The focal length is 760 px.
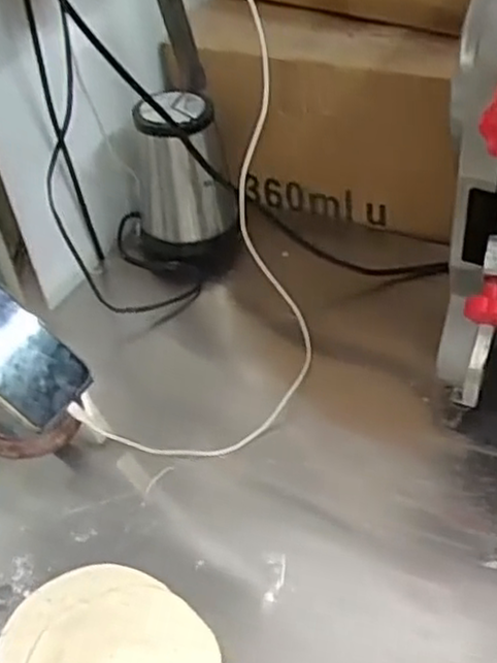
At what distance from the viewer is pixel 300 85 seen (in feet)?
2.793

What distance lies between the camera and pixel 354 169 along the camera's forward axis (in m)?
0.963

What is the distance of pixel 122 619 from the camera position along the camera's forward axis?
0.548 meters

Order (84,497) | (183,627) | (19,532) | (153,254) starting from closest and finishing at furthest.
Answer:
(183,627)
(19,532)
(84,497)
(153,254)

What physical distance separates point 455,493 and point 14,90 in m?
0.535

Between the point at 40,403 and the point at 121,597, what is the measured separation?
18.5 cm

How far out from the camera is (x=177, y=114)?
2.655ft

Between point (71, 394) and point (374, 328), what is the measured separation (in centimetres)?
38.3

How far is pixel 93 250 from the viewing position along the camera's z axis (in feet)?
2.849

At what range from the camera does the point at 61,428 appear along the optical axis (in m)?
0.697

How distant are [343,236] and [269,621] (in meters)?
0.499

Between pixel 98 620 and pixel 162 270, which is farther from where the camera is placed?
pixel 162 270

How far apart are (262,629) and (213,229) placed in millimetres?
470

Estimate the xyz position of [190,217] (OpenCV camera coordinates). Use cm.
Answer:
(-6.3, -12.4, 84.8)

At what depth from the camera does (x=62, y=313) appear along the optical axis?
836 millimetres

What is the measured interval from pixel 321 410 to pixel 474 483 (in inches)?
13.96

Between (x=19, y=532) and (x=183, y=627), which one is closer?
(x=183, y=627)

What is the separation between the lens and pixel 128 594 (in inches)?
22.35

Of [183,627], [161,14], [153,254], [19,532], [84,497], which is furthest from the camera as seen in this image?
[153,254]

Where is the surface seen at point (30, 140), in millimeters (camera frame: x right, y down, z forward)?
(-210, -184, 768)

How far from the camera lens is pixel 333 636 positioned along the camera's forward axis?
53.5 cm

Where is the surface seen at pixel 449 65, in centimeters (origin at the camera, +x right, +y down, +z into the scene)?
(20.4, -26.8, 77.8)

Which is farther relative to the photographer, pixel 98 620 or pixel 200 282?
pixel 200 282
